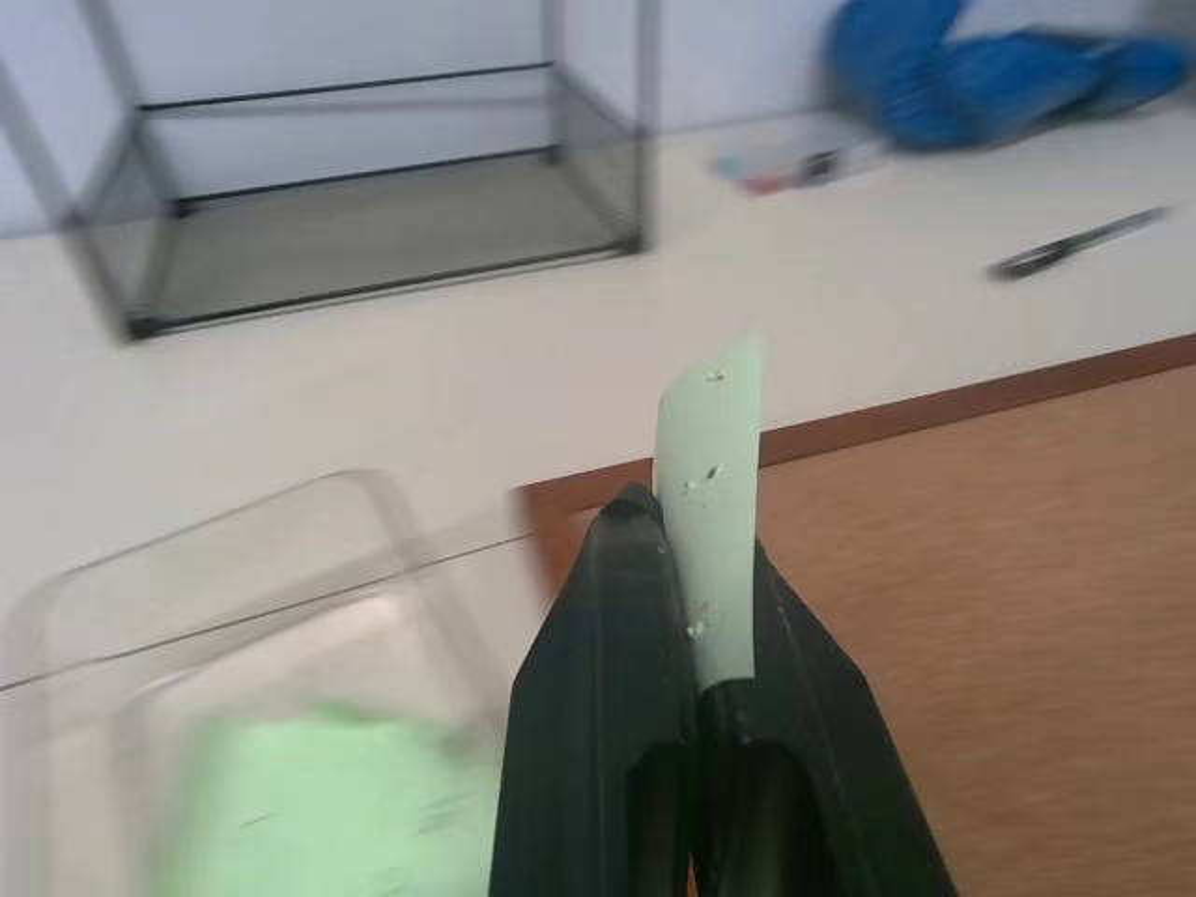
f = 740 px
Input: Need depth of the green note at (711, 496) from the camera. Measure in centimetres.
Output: 8.0 centimetres
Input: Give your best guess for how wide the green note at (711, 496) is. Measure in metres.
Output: 0.010 metres
